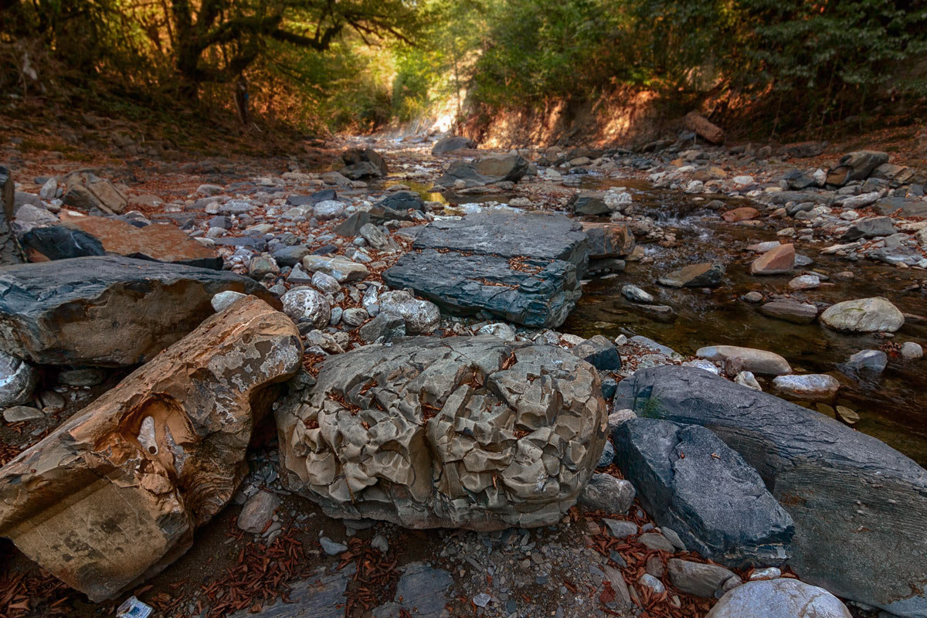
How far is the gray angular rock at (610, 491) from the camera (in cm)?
194.9
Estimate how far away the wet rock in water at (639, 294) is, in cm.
456.6
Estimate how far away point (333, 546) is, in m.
1.78
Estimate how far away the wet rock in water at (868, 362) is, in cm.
338.5
